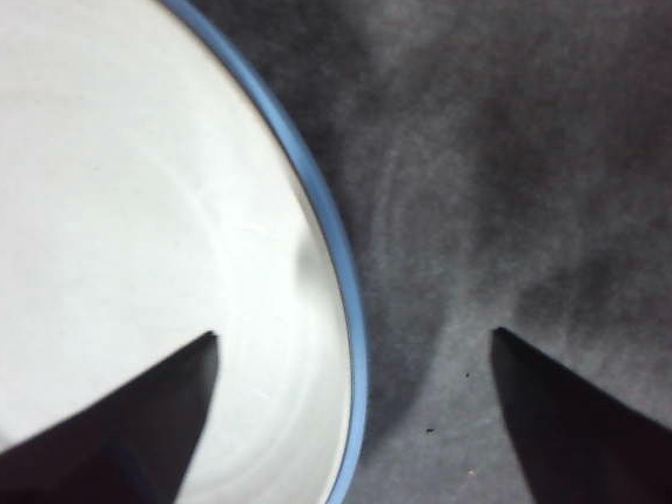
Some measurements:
fingertip-to-white plate at [121, 210] distance - 79mm
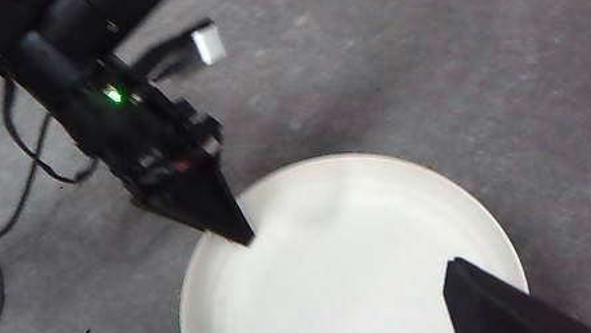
fingertip-to-white plate at [353, 312] distance - 315mm
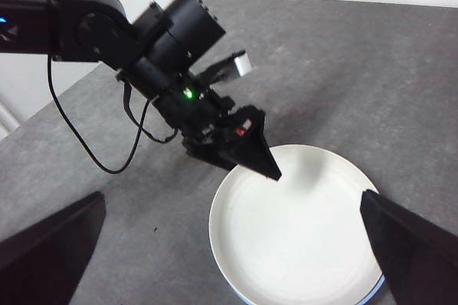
fingertip-to-white plate at [295, 235] distance - 324mm
